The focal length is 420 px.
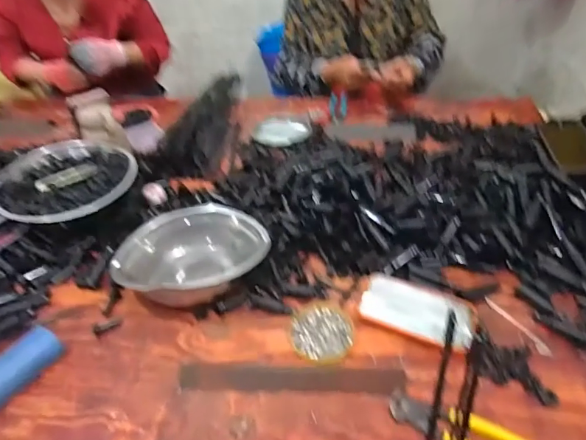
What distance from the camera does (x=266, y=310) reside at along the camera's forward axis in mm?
594

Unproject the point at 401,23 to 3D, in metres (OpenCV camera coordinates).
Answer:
(0.316, -0.570, 1.226)

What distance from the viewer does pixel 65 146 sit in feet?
2.646

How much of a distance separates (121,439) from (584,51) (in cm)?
143.9

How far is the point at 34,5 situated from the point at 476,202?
130.6cm

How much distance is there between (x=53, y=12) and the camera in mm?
1229

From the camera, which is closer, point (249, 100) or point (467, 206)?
point (467, 206)

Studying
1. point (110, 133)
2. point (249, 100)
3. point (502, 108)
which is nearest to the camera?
point (110, 133)

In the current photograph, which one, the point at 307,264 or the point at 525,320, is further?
the point at 307,264

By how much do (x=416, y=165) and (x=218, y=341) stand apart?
1.697 feet

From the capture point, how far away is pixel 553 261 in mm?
606

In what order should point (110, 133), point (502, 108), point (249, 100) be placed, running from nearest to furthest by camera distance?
1. point (110, 133)
2. point (502, 108)
3. point (249, 100)

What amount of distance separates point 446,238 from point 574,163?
1.127ft

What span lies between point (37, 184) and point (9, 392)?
0.376 meters

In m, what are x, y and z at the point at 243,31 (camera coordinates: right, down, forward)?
(-0.229, -0.874, 1.959)

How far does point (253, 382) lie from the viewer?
508 mm

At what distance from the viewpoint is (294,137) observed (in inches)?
37.45

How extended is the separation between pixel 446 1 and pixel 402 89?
32.95 inches

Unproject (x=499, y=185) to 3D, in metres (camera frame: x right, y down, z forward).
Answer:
(0.356, -0.059, 0.723)

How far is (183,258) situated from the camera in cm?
67.1

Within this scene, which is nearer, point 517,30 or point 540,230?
point 540,230

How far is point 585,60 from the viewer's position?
3.883 feet

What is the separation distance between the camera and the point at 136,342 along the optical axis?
56.9 centimetres
